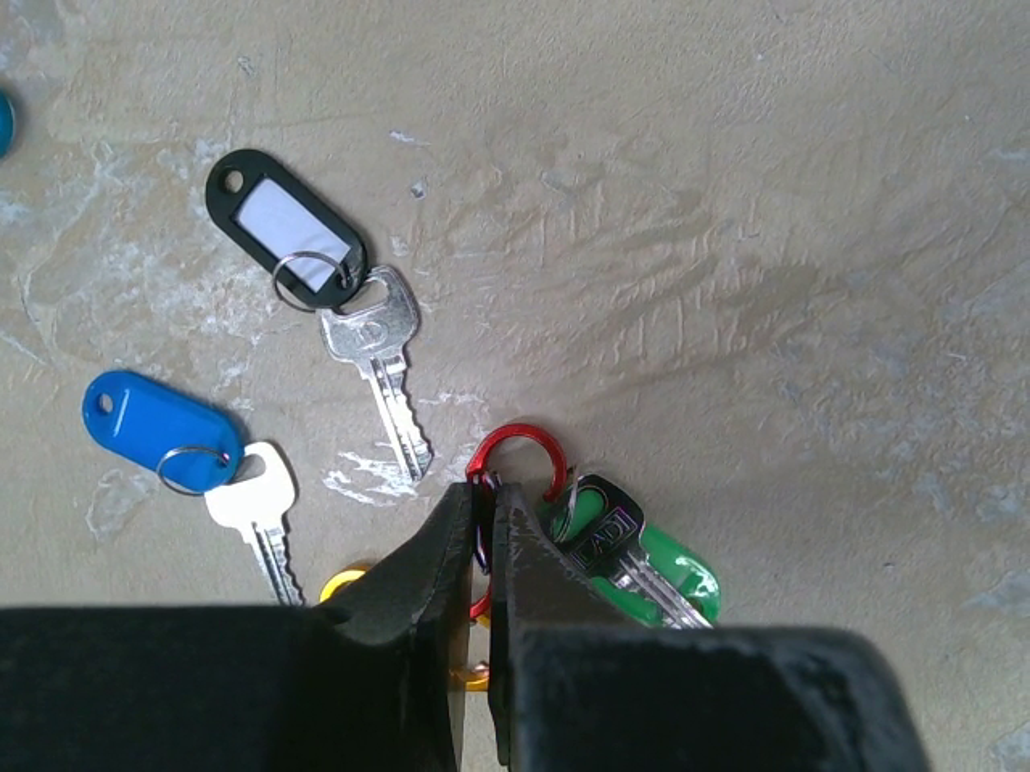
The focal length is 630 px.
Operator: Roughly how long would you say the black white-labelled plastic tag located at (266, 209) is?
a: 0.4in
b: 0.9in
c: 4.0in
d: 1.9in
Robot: d: 1.9in
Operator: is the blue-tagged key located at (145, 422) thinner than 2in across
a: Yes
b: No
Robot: a: Yes
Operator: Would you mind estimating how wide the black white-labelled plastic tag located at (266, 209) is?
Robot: 0.9in
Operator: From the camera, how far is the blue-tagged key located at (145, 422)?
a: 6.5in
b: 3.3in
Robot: a: 6.5in
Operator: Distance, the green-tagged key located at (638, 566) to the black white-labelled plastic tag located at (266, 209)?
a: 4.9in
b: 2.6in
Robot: a: 4.9in
